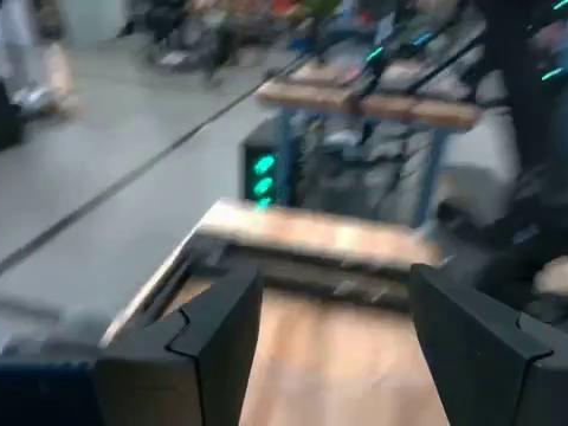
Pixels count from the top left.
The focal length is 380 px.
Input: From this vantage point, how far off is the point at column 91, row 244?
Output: 1.93 metres
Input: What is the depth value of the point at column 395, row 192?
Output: 2.26 metres
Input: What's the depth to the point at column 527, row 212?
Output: 0.35 metres
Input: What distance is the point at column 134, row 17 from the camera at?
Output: 4.04 metres
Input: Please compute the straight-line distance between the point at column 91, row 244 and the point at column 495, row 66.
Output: 1.96 metres
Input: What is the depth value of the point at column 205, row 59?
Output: 4.11 metres
